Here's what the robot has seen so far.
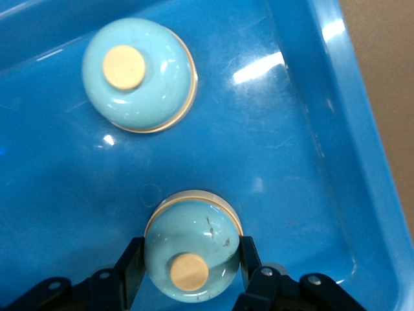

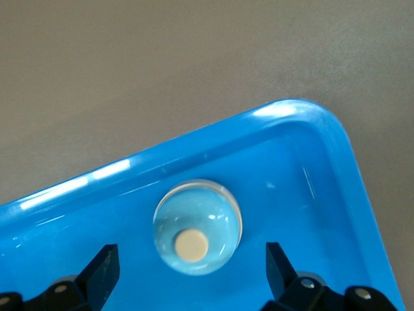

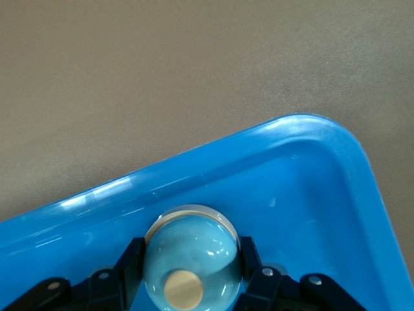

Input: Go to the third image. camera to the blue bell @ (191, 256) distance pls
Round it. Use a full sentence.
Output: From the lens, the blue bell @ (191, 256) is about 13 cm away.
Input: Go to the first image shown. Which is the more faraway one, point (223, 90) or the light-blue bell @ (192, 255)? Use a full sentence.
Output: For point (223, 90) versus the light-blue bell @ (192, 255), the deeper object is point (223, 90).
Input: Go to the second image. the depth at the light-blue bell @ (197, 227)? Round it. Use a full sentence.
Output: The range from the camera to the light-blue bell @ (197, 227) is 15 cm.
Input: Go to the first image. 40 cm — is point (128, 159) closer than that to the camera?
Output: yes
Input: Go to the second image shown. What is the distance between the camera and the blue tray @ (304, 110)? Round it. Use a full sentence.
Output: The blue tray @ (304, 110) has a depth from the camera of 15 cm.
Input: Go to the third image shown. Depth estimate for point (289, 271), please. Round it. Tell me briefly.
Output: In camera coordinates, point (289, 271) has a depth of 16 cm.
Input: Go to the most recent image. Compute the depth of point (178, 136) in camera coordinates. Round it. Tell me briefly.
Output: Measured from the camera, point (178, 136) is 16 cm away.
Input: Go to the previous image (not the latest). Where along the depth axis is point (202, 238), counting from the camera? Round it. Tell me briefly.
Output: Point (202, 238) is at a depth of 15 cm.
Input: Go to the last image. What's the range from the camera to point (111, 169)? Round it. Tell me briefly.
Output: The picture puts point (111, 169) at a depth of 17 cm.
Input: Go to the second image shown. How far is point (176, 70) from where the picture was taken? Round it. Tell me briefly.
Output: The distance between the lens and point (176, 70) is 18 cm.
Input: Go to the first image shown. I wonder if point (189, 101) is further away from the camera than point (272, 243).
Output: no
